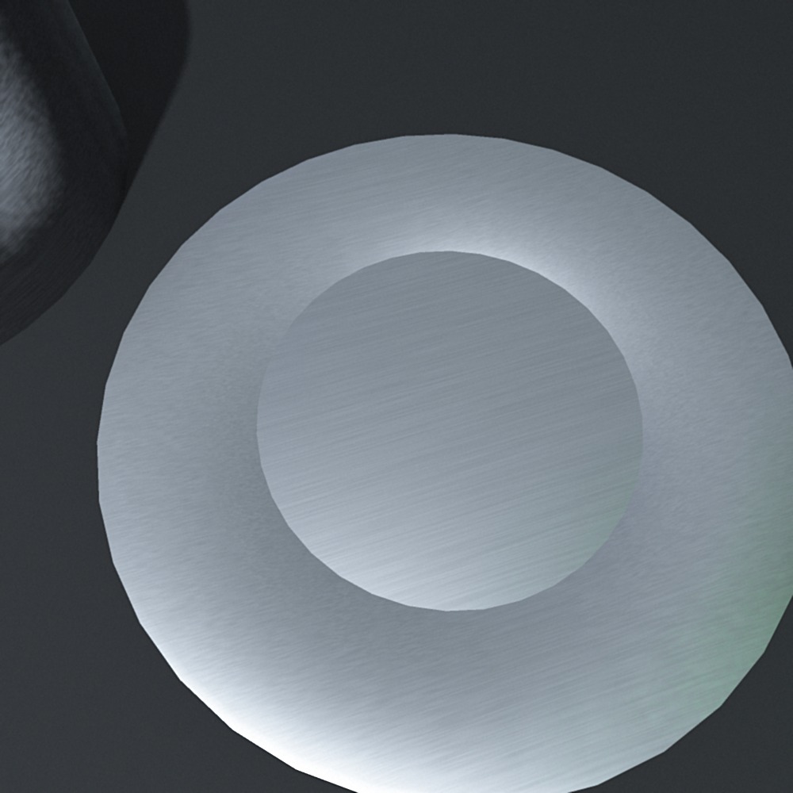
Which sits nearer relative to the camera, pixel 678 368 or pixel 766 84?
pixel 678 368

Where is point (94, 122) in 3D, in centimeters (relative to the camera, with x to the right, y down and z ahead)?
(-11.1, -10.1, 23.3)

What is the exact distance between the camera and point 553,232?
23.7 cm

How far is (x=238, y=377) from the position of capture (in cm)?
21.7

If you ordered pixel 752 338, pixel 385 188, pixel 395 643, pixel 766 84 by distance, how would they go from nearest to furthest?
1. pixel 395 643
2. pixel 752 338
3. pixel 385 188
4. pixel 766 84

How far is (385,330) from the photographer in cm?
22.7

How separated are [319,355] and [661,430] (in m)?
0.118

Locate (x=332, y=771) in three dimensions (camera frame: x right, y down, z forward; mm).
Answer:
(-17, 97, 164)

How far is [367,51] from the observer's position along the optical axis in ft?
0.951

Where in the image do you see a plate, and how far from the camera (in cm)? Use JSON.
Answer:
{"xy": [452, 469], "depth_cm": 20.7}

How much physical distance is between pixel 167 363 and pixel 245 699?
10.9cm

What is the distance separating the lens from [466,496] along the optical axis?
7.99 inches

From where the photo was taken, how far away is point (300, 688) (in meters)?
0.174

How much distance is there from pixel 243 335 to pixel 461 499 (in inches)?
3.71

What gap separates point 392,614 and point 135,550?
0.078 meters

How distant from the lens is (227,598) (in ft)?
0.604

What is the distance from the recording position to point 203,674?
0.174 metres

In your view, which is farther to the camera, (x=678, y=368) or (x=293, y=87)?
(x=293, y=87)
